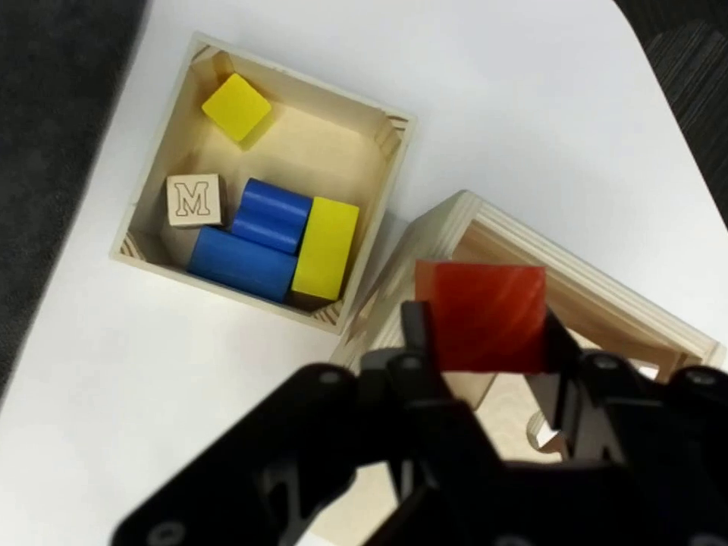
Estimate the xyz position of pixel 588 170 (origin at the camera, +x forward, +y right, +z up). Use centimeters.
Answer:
(38.9, 15.8, 7.2)

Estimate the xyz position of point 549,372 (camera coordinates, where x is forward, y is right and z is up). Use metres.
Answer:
(0.141, 0.047, -0.025)

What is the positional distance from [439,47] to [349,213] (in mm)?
137

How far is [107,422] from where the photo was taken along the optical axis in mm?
357

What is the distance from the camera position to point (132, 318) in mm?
359

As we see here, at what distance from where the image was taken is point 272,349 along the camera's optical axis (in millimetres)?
367

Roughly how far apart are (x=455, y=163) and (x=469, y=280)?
243mm

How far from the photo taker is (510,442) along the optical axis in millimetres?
352

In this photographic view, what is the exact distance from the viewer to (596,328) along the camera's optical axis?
11.79 inches

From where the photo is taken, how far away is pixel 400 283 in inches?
10.20

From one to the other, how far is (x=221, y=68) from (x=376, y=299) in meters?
0.162

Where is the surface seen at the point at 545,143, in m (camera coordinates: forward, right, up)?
(0.386, 0.126, 0.090)

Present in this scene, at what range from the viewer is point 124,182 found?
1.185 feet

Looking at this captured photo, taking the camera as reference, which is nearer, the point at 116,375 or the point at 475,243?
the point at 475,243

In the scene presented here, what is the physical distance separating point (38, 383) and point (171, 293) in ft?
0.325

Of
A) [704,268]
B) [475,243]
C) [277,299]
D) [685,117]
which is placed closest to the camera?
[475,243]

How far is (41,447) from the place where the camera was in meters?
0.354

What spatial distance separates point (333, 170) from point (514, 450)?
216 millimetres

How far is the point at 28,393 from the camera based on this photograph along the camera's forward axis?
1.160 ft

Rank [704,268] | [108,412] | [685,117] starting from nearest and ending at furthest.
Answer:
[108,412]
[704,268]
[685,117]

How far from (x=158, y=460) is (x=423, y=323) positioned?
0.279 metres

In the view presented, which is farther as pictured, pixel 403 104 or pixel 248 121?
pixel 403 104

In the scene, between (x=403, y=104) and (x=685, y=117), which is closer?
(x=403, y=104)
